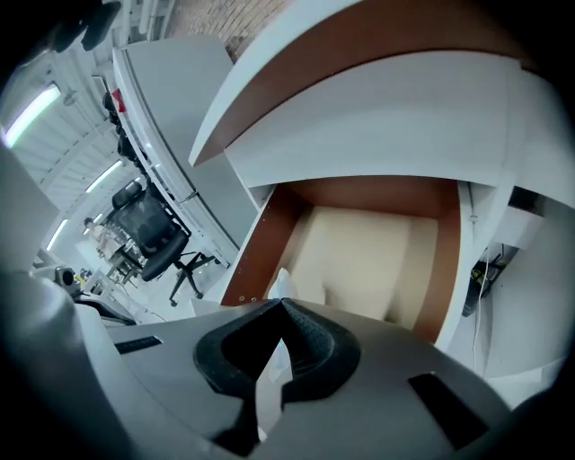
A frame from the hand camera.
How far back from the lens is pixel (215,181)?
53.3 cm

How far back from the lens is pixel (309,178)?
14.3 cm

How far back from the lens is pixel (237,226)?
64.7 cm

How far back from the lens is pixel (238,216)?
64.1 cm

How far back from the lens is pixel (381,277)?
17.0 cm

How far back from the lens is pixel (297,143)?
11.5 cm

